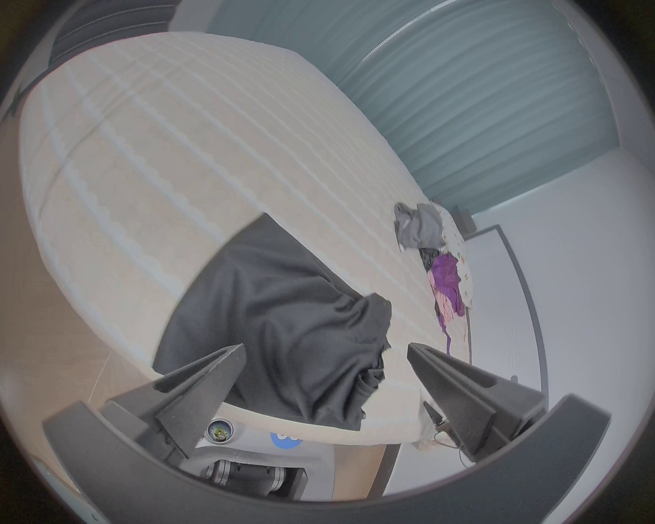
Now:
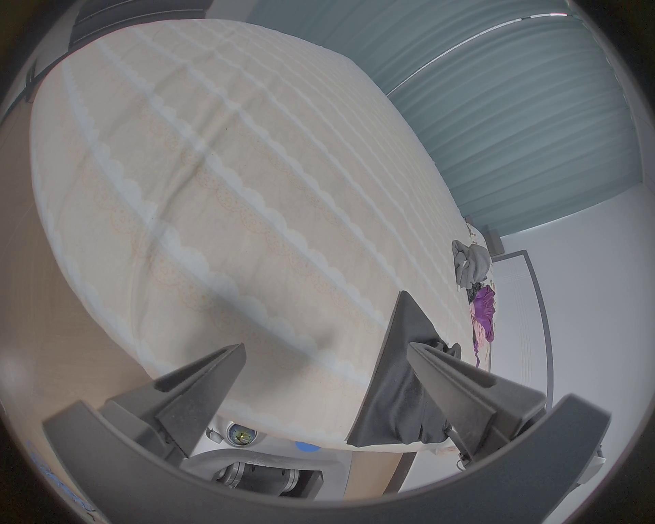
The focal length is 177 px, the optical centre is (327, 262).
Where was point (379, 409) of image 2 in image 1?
[189, 332]
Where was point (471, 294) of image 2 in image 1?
[428, 261]
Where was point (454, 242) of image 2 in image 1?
[398, 204]
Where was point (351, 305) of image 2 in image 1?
[173, 211]
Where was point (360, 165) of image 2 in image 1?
[239, 117]
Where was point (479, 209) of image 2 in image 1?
[447, 189]
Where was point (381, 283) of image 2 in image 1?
[227, 202]
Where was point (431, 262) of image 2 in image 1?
[340, 206]
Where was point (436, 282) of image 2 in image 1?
[348, 227]
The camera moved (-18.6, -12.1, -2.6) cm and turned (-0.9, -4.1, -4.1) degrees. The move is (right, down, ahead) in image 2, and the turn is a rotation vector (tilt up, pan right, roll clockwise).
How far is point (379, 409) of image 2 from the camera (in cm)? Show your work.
In image 1: (189, 332)
Lens distortion: too large to triangulate
Depth by eye ≈ 16.9 cm
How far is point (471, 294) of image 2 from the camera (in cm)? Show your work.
In image 1: (428, 261)
Lens distortion: too large to triangulate
Depth by eye ≈ 61.8 cm
